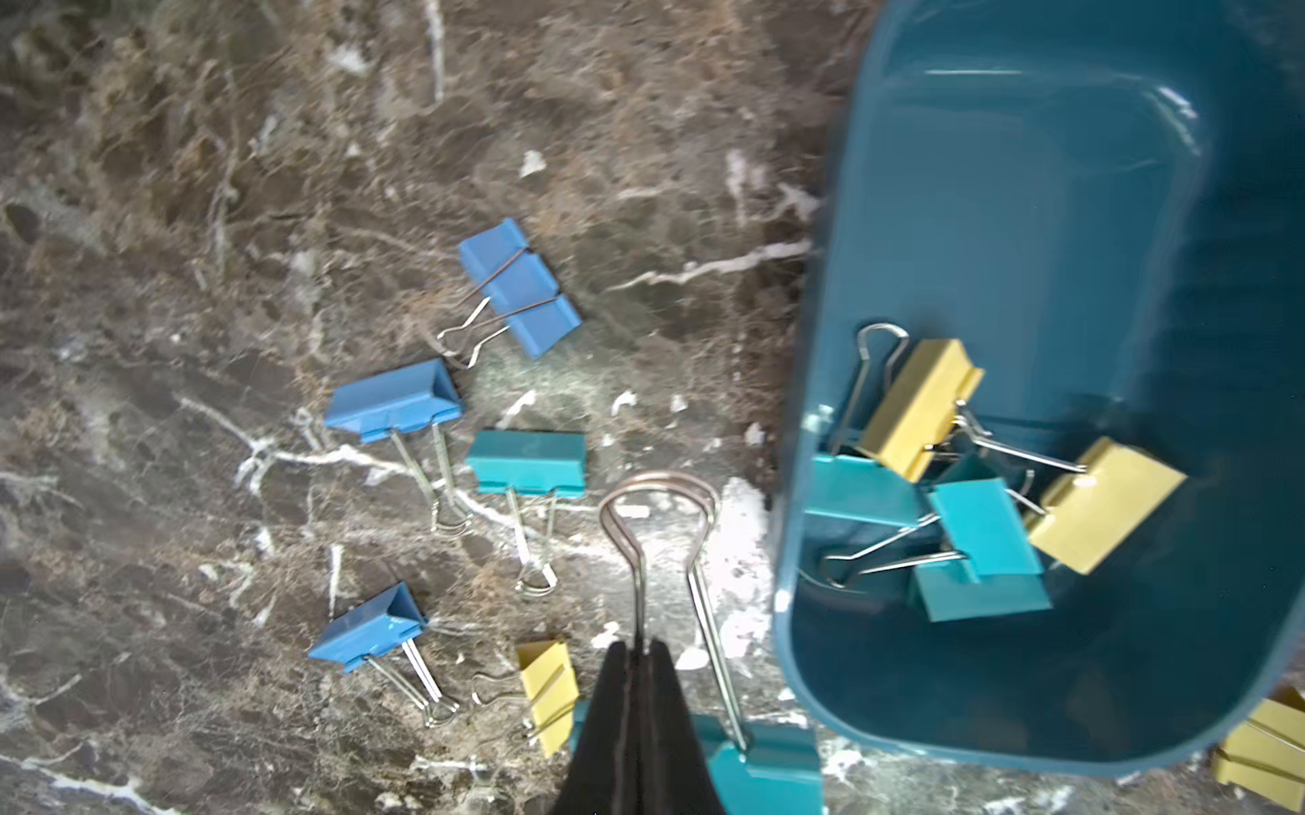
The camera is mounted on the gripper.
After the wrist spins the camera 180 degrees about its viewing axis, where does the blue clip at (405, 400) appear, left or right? Right
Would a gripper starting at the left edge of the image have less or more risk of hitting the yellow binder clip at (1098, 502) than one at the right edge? Less
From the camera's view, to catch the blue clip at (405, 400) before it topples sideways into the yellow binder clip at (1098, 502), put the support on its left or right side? Right
